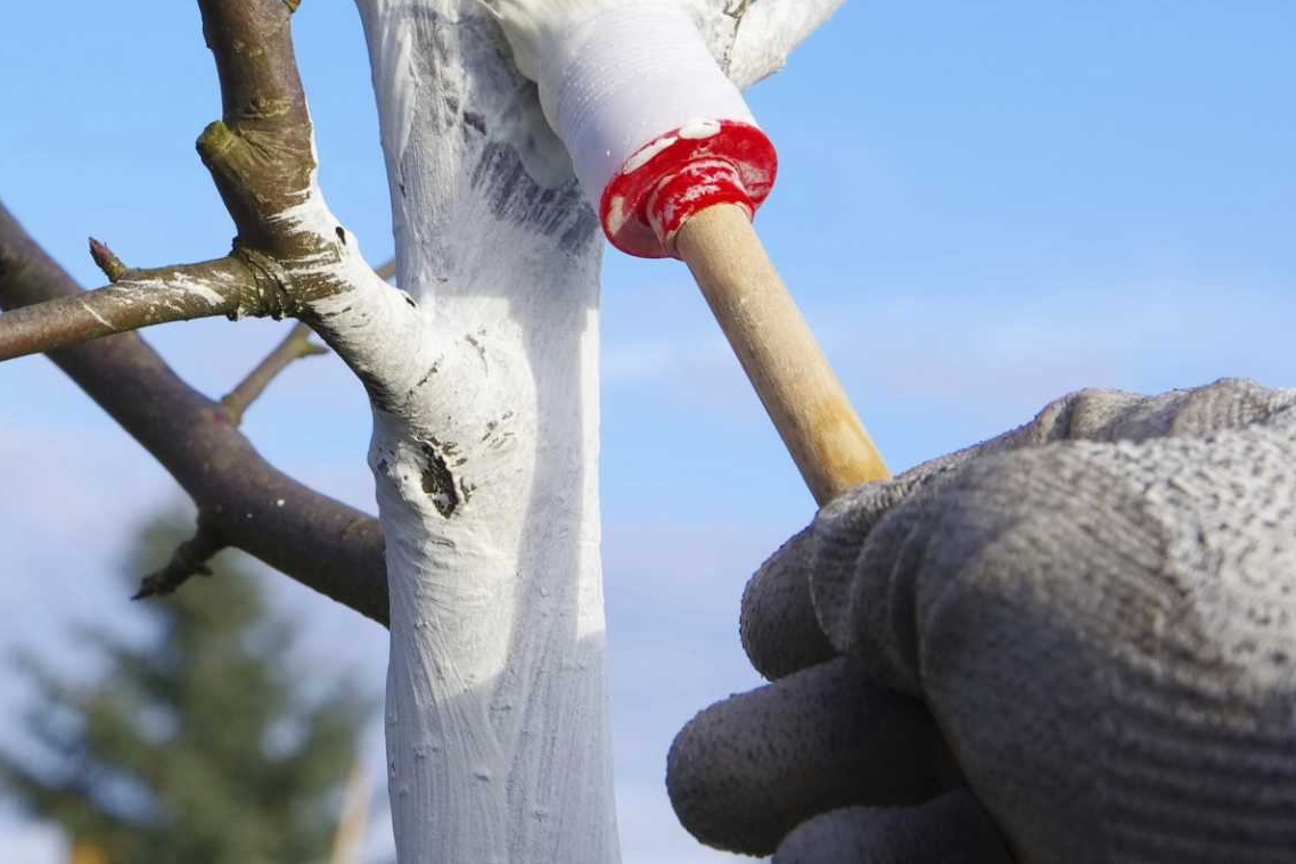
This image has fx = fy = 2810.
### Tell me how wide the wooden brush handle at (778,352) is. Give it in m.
Something like 0.014 meters.

